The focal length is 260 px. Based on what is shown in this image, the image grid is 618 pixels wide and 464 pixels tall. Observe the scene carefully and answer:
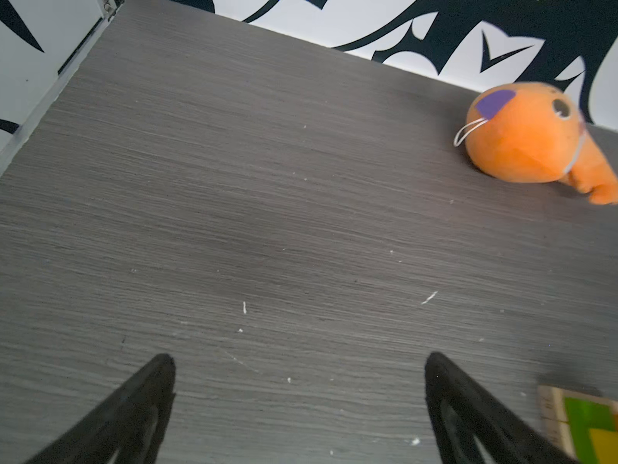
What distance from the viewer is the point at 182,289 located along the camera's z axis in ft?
0.74

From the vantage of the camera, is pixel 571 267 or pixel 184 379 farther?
pixel 571 267

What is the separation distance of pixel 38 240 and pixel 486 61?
25.05 inches

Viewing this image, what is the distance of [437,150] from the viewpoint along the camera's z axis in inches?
14.39

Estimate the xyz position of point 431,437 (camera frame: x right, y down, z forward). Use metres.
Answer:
(0.102, 0.162, 0.231)

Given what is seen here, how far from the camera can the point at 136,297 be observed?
21.7 centimetres

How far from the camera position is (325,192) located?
298 mm

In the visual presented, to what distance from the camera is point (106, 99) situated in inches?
11.10

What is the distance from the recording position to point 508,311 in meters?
0.29

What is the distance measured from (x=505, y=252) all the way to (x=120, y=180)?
0.44 meters

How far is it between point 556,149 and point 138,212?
17.25 inches

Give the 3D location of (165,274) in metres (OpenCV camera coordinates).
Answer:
(-0.130, 0.036, 0.228)

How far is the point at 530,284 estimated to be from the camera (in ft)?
1.03

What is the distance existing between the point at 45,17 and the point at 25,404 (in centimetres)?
40.5

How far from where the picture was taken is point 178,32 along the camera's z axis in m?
0.35

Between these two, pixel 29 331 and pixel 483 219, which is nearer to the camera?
pixel 29 331

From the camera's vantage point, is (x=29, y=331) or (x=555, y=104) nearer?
(x=29, y=331)

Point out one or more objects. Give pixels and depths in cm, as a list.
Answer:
- tower (595, 422): 23.2 cm
- orange plush fish (530, 136): 28.8 cm
